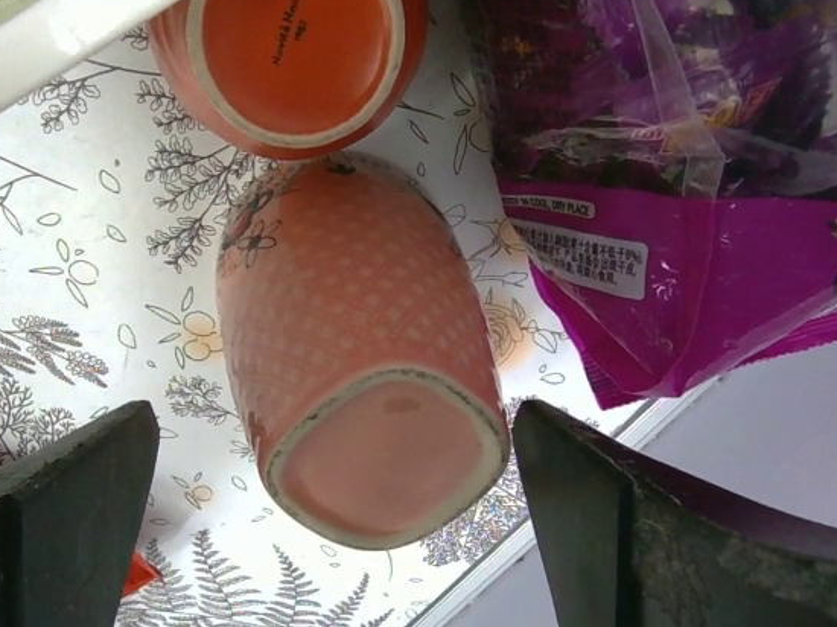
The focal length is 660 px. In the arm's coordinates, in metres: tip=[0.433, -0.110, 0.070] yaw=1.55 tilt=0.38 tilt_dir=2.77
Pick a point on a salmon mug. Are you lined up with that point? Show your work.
Salmon mug: at (361, 364)
Going straight down, the gripper lands at: (334, 410)
Error right in the image ≈ 0.001 m
Error up in the image ≈ 0.028 m
Image right, in the arm's axes = (cos(yaw), sin(yaw)) = (cos(1.55), sin(1.55)) = (0.021, 1.000)
Image up, in the arm's axes = (-sin(yaw), cos(yaw)) = (-1.000, 0.021)
Move = error right × image right + error up × image up = 0.001 × (0.021, 1.000) + 0.028 × (-1.000, 0.021) = (-0.028, 0.002) m
New position = tip + move = (0.433, -0.110) + (-0.028, 0.002) = (0.405, -0.108) m
Distance to move = √((-0.028)² + 0.002²) = 0.028 m
Lined up (within 0.02 m)? 0.028 ≥ 0.02, so no
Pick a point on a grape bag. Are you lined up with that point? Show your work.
Grape bag: at (728, 98)
Going straight down, the gripper lands at: (334, 410)
Error right in the image ≈ 0.067 m
Error up in the image ≈ 0.068 m
Image right, in the arm's axes = (cos(yaw), sin(yaw)) = (cos(1.55), sin(1.55)) = (0.021, 1.000)
Image up, in the arm's axes = (-sin(yaw), cos(yaw)) = (-1.000, 0.021)
Move = error right × image right + error up × image up = 0.067 × (0.021, 1.000) + 0.068 × (-1.000, 0.021) = (-0.067, 0.068) m
New position = tip + move = (0.433, -0.110) + (-0.067, 0.068) = (0.366, -0.042) m
Distance to move = √((-0.067)² + 0.068²) = 0.095 m
Lined up (within 0.02 m)? 0.095 ≥ 0.02, so no
